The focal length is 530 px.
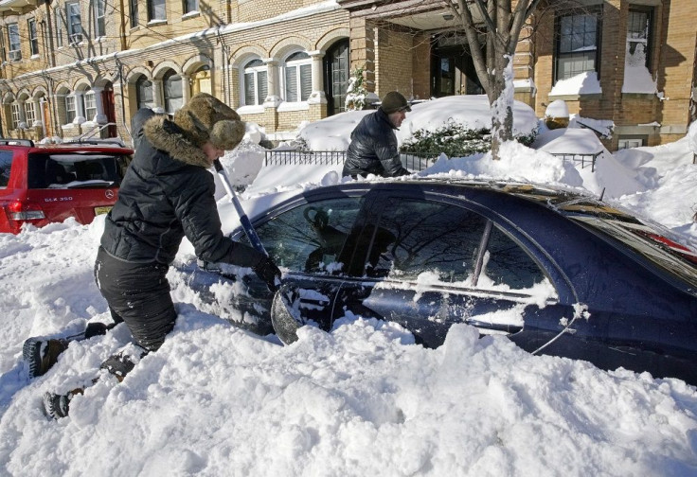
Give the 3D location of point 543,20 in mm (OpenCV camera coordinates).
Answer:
(5285, -5928, 14273)

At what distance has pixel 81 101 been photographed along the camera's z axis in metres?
26.4

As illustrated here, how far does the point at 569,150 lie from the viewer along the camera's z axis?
10547 mm

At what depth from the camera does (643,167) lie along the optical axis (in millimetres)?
12320

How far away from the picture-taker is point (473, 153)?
11344mm

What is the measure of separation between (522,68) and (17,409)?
13.8 m

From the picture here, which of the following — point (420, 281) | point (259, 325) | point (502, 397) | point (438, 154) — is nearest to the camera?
point (502, 397)

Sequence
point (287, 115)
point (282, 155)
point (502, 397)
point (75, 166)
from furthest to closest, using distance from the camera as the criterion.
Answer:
point (287, 115) > point (282, 155) > point (75, 166) > point (502, 397)

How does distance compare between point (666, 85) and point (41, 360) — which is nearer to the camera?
point (41, 360)

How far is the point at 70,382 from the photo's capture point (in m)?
3.00

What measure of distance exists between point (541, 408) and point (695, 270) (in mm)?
1085

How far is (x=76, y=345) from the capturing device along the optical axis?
128 inches

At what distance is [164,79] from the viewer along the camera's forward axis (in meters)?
22.5

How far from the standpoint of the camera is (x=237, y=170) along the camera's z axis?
1264 cm

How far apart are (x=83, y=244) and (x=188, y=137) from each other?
406cm

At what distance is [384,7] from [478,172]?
27.5 feet

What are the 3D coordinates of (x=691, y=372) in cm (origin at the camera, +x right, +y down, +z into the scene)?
(130, 51, 199)

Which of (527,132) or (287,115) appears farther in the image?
(287,115)

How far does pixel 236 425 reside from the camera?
2.29 m

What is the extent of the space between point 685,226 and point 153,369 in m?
5.82

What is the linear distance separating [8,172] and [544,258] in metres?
6.82

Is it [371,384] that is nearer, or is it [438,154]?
[371,384]

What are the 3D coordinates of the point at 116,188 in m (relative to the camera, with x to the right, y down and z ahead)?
(-3.03, -0.65, 6.86)
